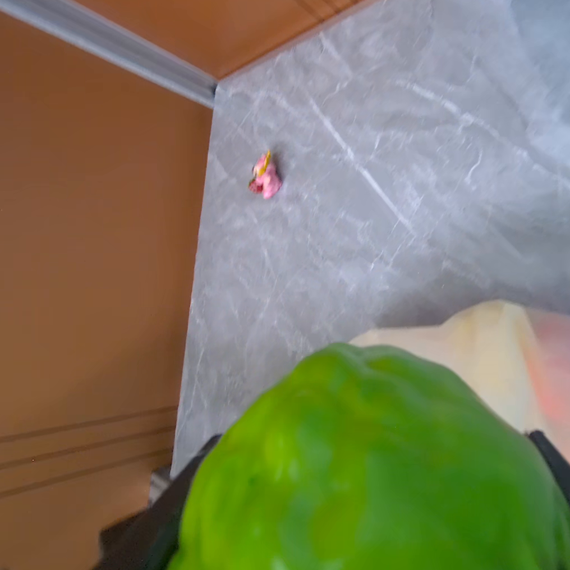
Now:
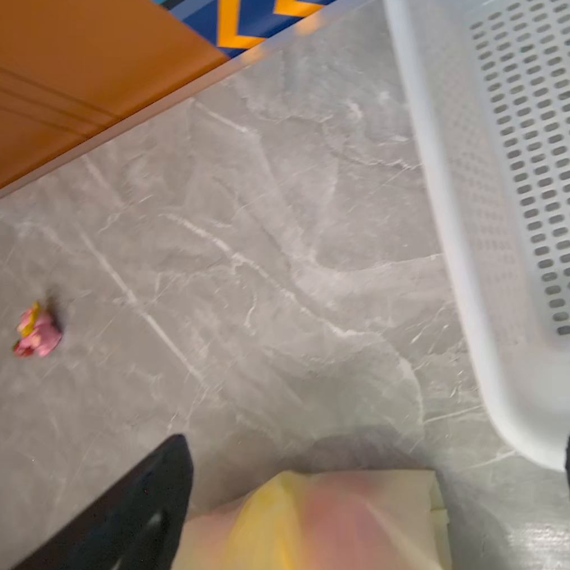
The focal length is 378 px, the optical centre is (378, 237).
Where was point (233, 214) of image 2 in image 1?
[467, 77]
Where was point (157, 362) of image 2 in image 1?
[368, 210]
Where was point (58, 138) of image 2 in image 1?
[300, 18]
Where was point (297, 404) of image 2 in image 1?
[514, 257]
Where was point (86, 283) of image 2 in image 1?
[308, 141]
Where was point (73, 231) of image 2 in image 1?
[303, 98]
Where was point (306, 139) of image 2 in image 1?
out of view
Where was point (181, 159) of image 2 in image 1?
[418, 29]
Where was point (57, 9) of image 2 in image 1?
out of view
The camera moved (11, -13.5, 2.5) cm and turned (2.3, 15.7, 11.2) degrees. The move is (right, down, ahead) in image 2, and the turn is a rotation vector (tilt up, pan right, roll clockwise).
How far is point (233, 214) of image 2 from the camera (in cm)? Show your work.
Same point in image 1: (467, 77)
Lens distortion: small, but non-square pixels can throw off triangulation
Estimated depth ≈ 42.1 cm
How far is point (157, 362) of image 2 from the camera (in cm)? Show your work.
Same point in image 1: (368, 210)
Lens distortion: small, but non-square pixels can throw off triangulation
Estimated depth ≈ 44.4 cm
